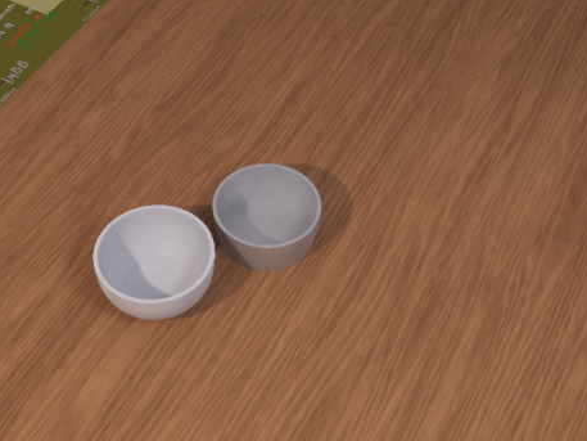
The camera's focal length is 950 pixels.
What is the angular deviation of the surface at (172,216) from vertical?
5°.
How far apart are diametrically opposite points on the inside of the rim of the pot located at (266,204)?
0.119 m.
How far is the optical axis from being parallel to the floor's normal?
38°.
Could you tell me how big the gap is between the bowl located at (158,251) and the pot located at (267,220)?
0.020 m.
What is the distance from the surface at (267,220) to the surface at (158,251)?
0.140 m.
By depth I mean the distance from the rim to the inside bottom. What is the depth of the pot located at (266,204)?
0.052 m.
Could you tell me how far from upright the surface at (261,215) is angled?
90°.
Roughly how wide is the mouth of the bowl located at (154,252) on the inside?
0.124 m.
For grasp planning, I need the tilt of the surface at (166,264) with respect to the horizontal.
0°.
